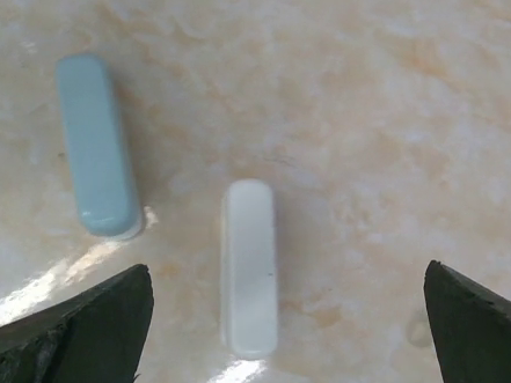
The width across the white stapler at column 249, row 269 works out to 3.3cm.
Seen from the camera, the white stapler at column 249, row 269 lies at a depth of 25.7cm.
As the crow flies, the marbled table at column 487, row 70 to the blue stapler at column 99, row 145 is 29.7cm.
The camera is separated from the blue stapler at column 99, row 145 by 24.2cm.
